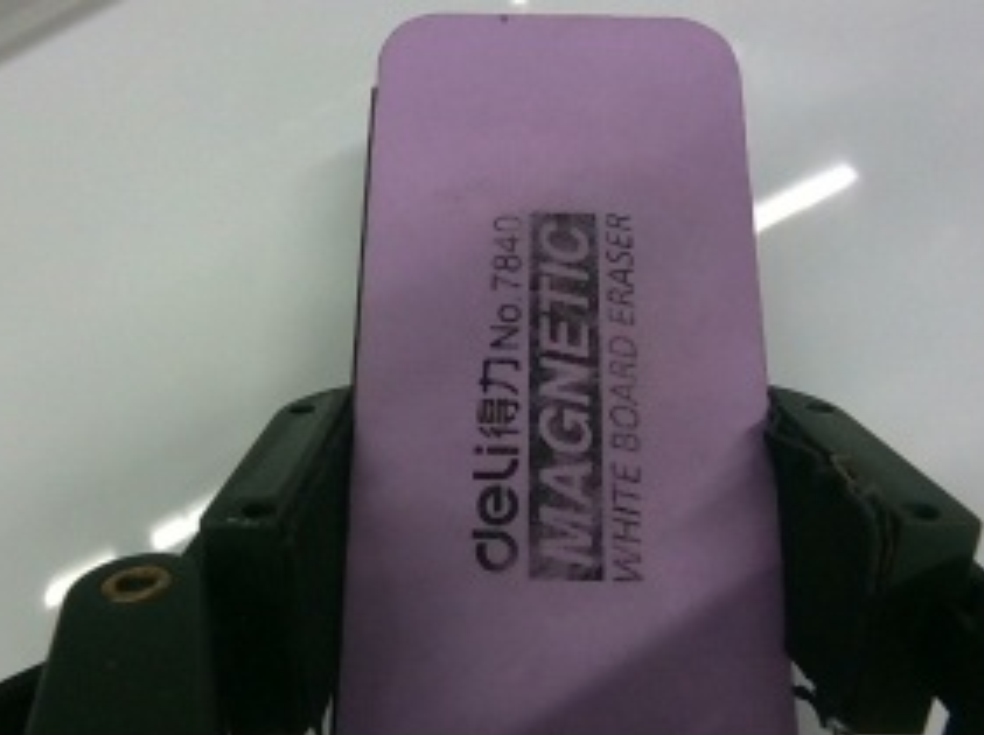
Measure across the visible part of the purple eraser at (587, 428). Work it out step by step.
Real size ≈ 4.4 cm
Edge pixels: (358, 428), (758, 428)
Size in the image = 758 - 358 = 400 px
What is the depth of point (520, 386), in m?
0.083
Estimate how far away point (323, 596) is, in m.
0.074
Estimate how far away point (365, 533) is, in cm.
8.0
